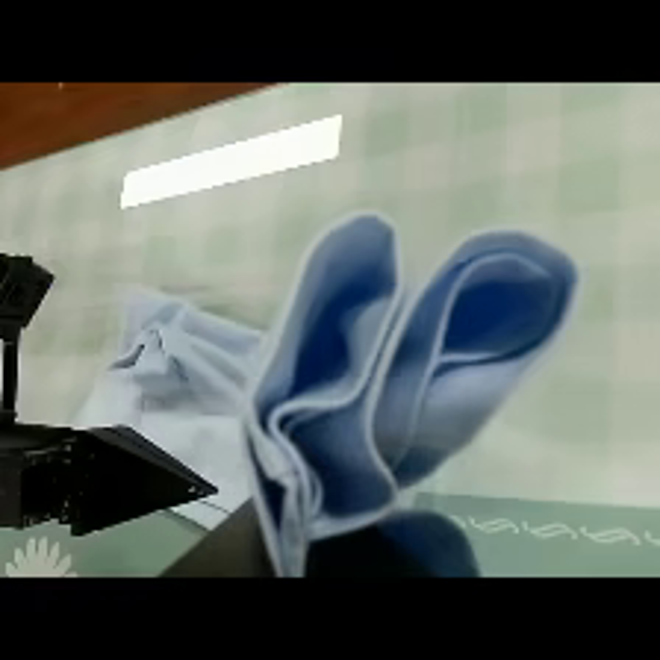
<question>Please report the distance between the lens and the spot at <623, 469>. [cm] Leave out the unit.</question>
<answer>40.4</answer>
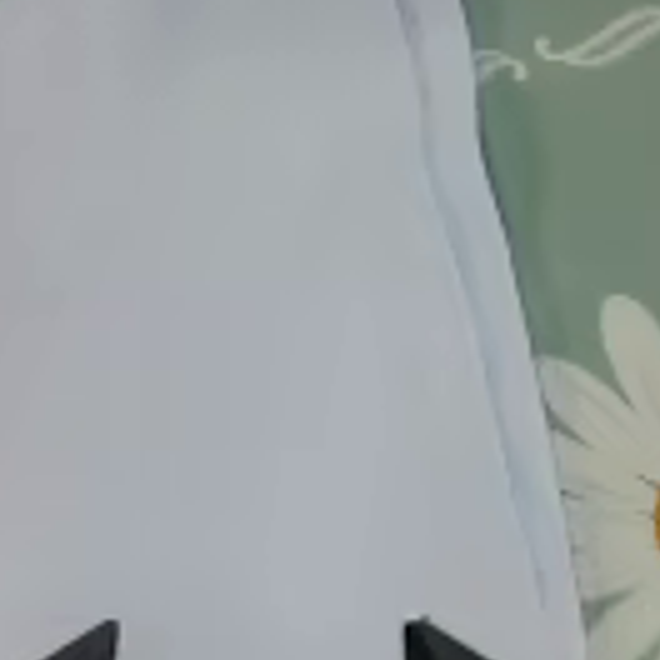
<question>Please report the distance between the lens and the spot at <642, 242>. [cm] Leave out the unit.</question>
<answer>26.8</answer>
